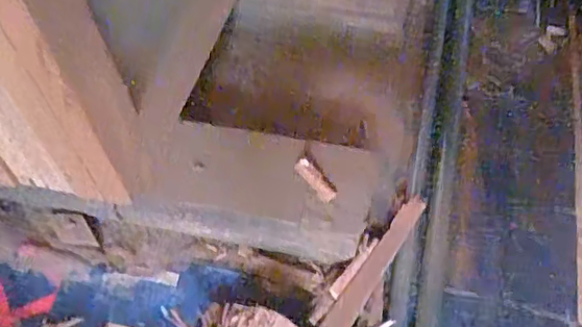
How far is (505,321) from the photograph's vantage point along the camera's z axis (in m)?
0.626

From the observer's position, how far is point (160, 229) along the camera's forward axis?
691 millimetres

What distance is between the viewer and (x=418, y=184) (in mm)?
689

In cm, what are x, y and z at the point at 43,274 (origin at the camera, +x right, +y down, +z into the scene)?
(-27.7, 12.5, 69.3)

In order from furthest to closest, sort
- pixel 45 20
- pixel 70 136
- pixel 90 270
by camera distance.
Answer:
pixel 90 270
pixel 70 136
pixel 45 20

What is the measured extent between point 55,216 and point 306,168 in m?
0.305

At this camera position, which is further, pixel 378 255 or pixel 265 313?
pixel 378 255

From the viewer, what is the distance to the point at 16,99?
585 mm

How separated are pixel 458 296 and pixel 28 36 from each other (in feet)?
1.601

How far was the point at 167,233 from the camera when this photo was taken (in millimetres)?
693

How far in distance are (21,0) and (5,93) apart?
0.324ft

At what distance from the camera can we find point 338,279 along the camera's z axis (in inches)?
25.36

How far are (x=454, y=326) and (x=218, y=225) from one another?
0.273 m

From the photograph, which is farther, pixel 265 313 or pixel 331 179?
pixel 331 179

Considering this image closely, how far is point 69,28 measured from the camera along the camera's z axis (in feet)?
1.853

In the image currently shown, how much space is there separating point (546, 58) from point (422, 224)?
218mm

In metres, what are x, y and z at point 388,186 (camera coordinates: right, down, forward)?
(0.110, 0.027, 0.686)

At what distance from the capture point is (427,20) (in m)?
0.615

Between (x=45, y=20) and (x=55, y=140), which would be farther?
(x=55, y=140)

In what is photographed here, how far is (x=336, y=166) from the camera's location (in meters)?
0.675

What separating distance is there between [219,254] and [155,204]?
89 mm

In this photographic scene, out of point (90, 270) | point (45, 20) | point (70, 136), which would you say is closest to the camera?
point (45, 20)

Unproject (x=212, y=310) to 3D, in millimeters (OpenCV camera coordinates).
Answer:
(-79, 149, 618)
